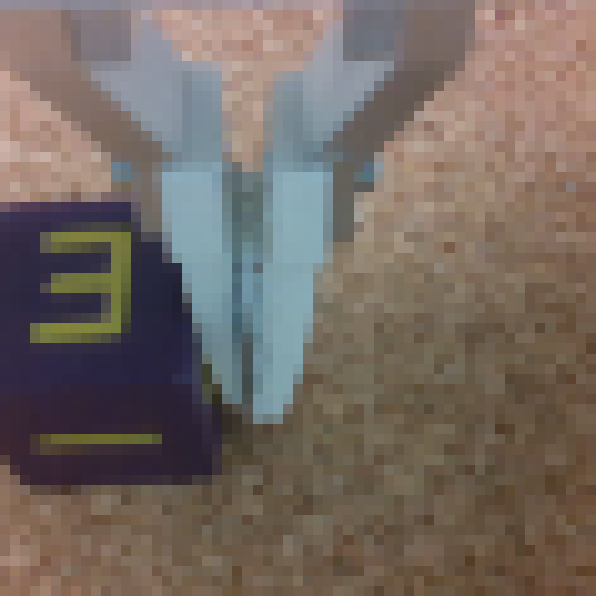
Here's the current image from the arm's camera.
Question: The surface at (399, 277) — depth?
Answer: 7.9 inches

Question: What is the direct line distance between the block located at (85, 338) and the surface at (459, 429)?
Answer: 3.5 inches

Question: From where this photo was taken, how far away is the surface at (15, 277)?
Answer: 9.5 inches

Question: Is the block located at (85, 338) nearer the camera than the surface at (459, 469), or is it the reverse?
Answer: The surface at (459, 469)

Question: In this picture, how far from the camera is the surface at (459, 227)?
Answer: 8.1 inches

Question: Need depth of the surface at (5, 560) from the camera.
Answer: 6.9 inches

